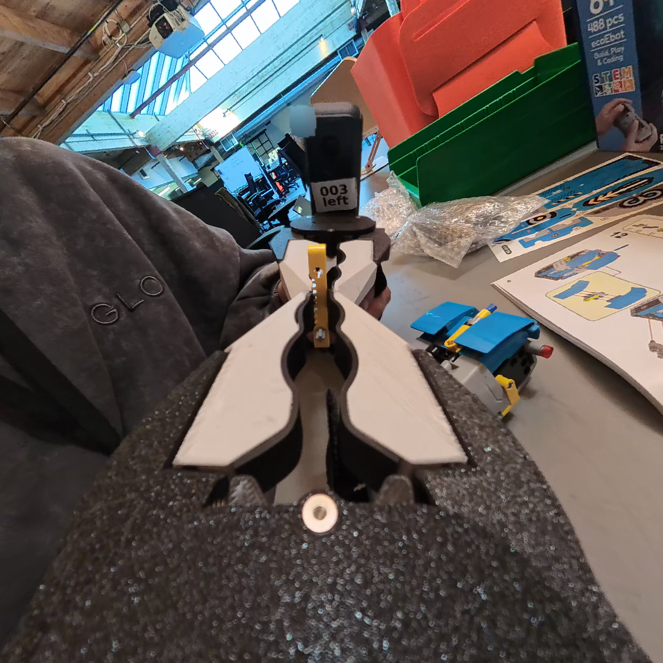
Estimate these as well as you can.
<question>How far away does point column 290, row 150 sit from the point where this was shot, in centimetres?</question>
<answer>Approximately 261.0 centimetres.</answer>
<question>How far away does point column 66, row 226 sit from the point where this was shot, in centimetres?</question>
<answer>Approximately 26.3 centimetres.</answer>
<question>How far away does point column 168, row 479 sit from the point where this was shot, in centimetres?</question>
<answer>Approximately 6.1 centimetres.</answer>
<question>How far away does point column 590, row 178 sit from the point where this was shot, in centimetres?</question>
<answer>Approximately 34.5 centimetres.</answer>
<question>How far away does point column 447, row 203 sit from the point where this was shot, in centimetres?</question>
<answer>Approximately 38.6 centimetres.</answer>
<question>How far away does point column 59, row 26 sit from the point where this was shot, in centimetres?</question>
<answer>Approximately 328.7 centimetres.</answer>
